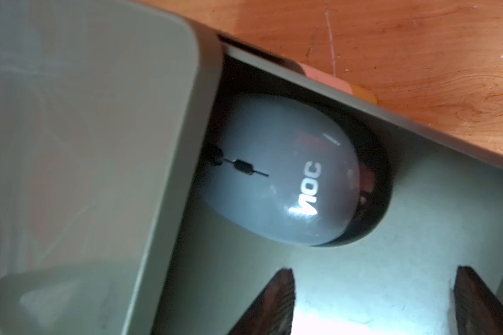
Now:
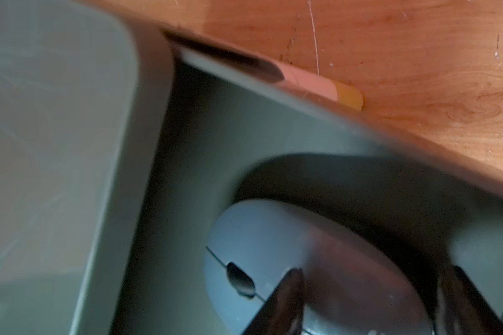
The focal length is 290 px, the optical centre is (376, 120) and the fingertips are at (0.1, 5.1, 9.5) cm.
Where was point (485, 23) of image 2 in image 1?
[491, 28]
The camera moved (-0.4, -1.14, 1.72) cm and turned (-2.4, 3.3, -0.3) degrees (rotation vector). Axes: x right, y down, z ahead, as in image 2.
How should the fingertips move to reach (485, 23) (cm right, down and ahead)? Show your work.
Match in image 1: (491, 28)
Lens distortion: small
Without the rotation = (491, 28) rotated by (2.4, -3.3, 0.3) degrees = (474, 17)
Disparity in x = 474 - 485 = -11 px
Pixels from centre = 474 - 376 = 98 px
Depth = (focal length * move right - pixels from centre * move ahead) / disparity = (290 * (-0.4) - 98 * 1.72) / (-11) = (-116 - 168.56) / (-11) = -284.56 / (-11) = 25.9 cm
Right of the camera ~ 9.8 cm
Down from the camera ~ -8.1 cm
Offset = (right, down, depth) - fingertips = (9.8, -8.1, 25.9) - (0.1, 5.1, 9.5) = (9.7, -13.2, 16.4) cm
Between the fingers? no
